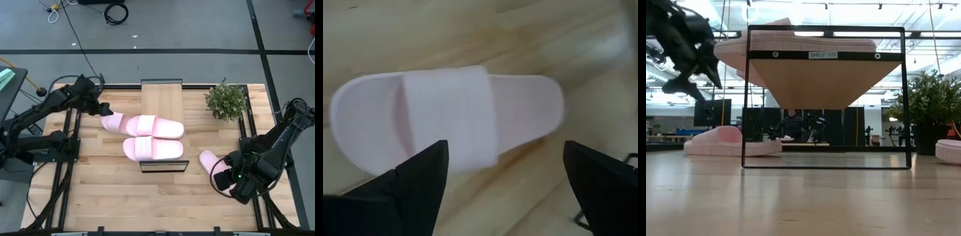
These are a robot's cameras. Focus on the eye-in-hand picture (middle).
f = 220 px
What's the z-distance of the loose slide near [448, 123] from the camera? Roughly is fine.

181 mm

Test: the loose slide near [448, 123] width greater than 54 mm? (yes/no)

yes

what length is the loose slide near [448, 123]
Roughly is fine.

248 mm

